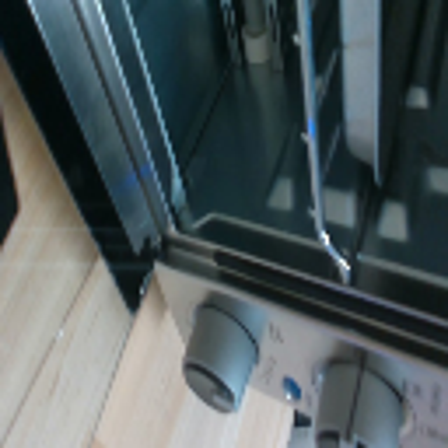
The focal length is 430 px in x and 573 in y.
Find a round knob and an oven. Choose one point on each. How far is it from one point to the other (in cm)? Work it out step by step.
Round knob: at (218, 351), depth ≈ 18.9 cm
Oven: at (264, 124), depth ≈ 20.9 cm
Offset across the image ≈ 8.1 cm
Depth offset = 20.9 - 18.9 = 2.0 cm
Distance = √(offset across the image² + depth offset²) = √(8.1² + 2.0²) = 8.3 cm
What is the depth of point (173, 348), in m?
0.270
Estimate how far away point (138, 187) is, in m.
0.177
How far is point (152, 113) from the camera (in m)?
0.169
